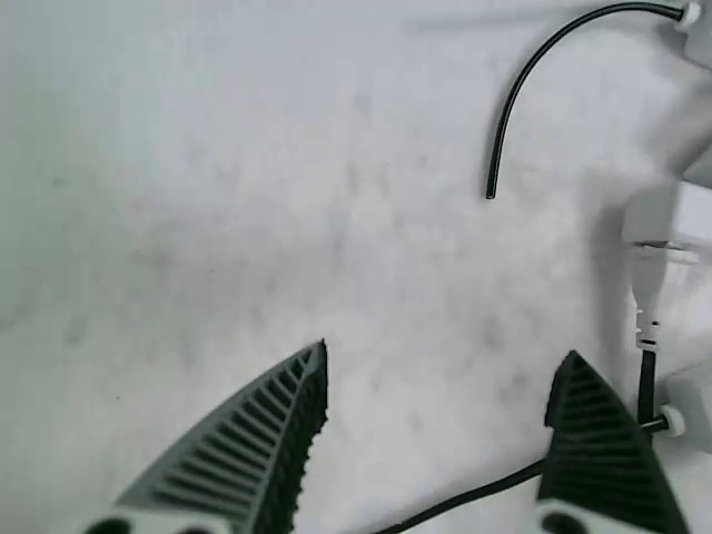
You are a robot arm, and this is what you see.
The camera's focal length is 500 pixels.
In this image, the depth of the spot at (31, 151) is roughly 7.9 inches.
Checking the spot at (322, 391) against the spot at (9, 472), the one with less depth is the spot at (322, 391).
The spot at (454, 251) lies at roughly 7.9 inches from the camera.
